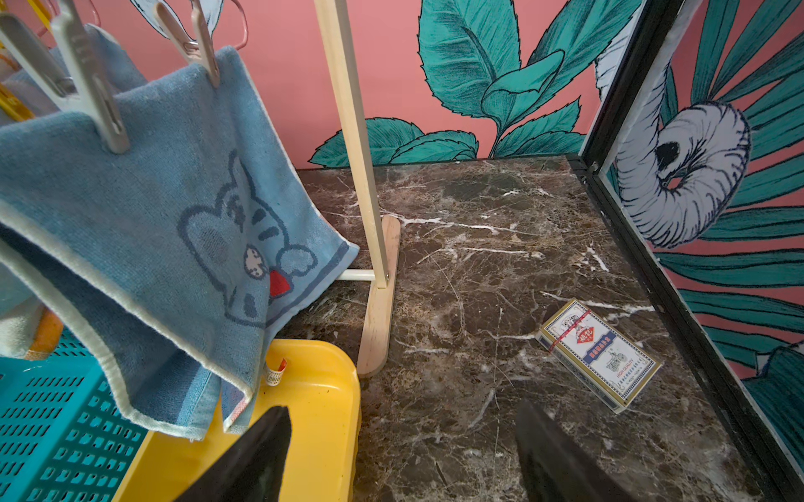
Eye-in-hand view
<question>I need the width of the small printed box at (615, 368).
A: 128 millimeters
B: 61 millimeters
C: 29 millimeters
D: 269 millimeters</question>
<answer>B</answer>
<question>Farther one, the basket at (68, 440) or the small printed box at (615, 368)?
A: the basket
B: the small printed box</question>
<answer>B</answer>
